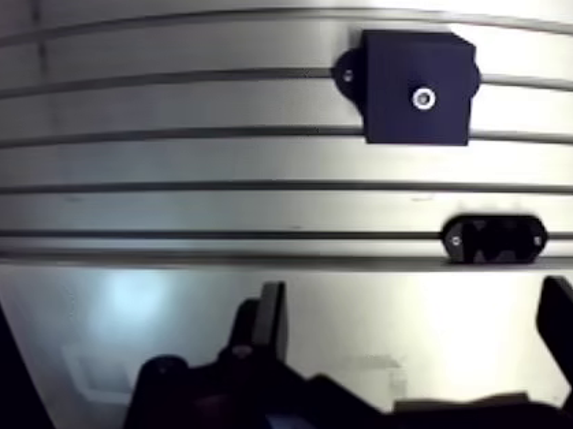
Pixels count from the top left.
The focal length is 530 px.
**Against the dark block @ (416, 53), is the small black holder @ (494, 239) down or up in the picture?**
down

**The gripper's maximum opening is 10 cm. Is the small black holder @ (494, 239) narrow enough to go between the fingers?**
yes

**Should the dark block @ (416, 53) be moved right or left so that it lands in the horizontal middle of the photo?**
left

